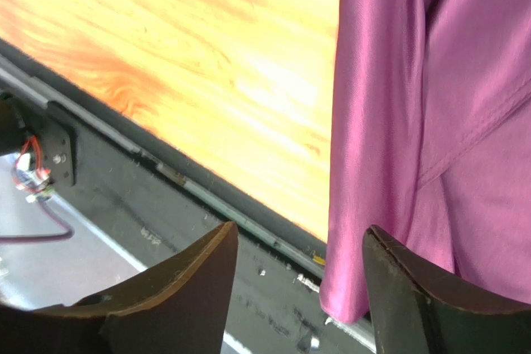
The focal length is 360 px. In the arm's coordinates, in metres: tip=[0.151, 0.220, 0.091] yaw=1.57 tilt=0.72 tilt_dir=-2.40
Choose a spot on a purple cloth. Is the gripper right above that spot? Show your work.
Purple cloth: at (497, 130)
Where the gripper would land: (363, 177)
Error right in the picture ≈ 0.063 m
Error up in the picture ≈ 0.032 m
Picture right, in the arm's axes = (cos(yaw), sin(yaw)) = (cos(1.57), sin(1.57)) = (0.001, 1.000)
Picture up, in the arm's axes = (-sin(yaw), cos(yaw)) = (-1.000, 0.001)
Move = error right × picture right + error up × picture up = 0.063 × (0.001, 1.000) + 0.032 × (-1.000, 0.001) = (-0.032, 0.063) m
New position = tip + move = (0.151, 0.220) + (-0.032, 0.063) = (0.119, 0.283) m
Distance to move = √((-0.032)² + 0.063²) = 0.071 m
Lined up (within 0.02 m)? 0.071 ≥ 0.02, so no
